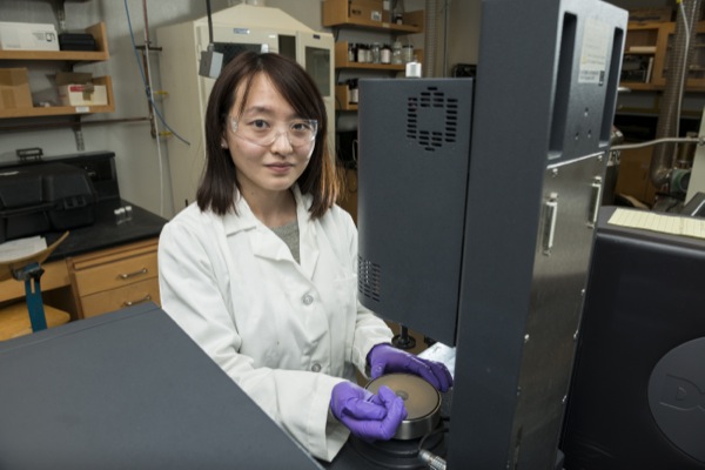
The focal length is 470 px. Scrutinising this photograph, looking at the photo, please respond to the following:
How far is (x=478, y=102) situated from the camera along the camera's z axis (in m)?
0.49

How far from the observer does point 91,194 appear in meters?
2.15

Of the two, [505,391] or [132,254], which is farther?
[132,254]

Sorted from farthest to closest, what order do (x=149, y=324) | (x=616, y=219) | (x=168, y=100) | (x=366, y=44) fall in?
(x=366, y=44) → (x=168, y=100) → (x=616, y=219) → (x=149, y=324)

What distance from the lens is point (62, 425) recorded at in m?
0.35

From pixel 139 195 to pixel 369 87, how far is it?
8.78ft

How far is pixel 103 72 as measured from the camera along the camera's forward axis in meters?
2.65

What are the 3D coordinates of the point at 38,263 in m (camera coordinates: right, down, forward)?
(-1.14, 0.10, 1.70)

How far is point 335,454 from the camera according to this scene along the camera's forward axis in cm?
77

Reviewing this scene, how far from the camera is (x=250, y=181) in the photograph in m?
1.16

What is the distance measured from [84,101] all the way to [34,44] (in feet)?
1.00

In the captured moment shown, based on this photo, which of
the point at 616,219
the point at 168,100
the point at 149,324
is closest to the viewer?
the point at 149,324

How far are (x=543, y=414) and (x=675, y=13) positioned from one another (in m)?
4.85

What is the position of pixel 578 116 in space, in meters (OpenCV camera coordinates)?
(0.24, -0.13, 0.50)

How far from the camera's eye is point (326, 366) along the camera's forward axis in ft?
3.84

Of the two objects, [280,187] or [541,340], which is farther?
[280,187]

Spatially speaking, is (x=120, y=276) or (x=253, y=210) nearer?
(x=253, y=210)

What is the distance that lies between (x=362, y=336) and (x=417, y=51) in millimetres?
3681

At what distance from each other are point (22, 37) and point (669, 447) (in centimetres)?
269

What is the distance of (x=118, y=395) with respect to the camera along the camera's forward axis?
15.1 inches

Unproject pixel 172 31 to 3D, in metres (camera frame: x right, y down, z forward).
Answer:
(-0.98, -1.10, 2.54)

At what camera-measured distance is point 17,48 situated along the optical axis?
2.09 m

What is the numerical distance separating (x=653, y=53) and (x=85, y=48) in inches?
177
